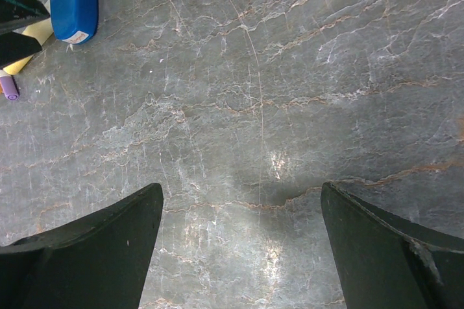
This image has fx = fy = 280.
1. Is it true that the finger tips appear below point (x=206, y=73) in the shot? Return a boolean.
True.
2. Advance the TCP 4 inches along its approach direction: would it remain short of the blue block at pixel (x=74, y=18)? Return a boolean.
true
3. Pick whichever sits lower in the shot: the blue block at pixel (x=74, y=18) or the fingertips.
The fingertips are lower in the shot.
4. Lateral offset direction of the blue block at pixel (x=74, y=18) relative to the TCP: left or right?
I'd say left.
